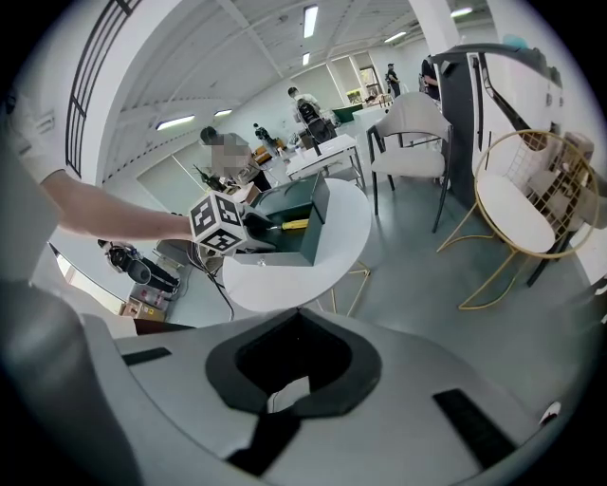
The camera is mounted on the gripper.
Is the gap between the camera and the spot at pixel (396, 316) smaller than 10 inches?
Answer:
no
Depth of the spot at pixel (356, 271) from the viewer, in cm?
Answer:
approx. 89.4 centimetres
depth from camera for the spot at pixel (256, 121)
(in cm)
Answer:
approx. 458.4 centimetres
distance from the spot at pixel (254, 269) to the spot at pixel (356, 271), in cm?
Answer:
approx. 73.0 centimetres
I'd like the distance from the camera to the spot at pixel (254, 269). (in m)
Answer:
approx. 0.371 metres
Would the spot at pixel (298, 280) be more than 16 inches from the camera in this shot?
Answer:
no
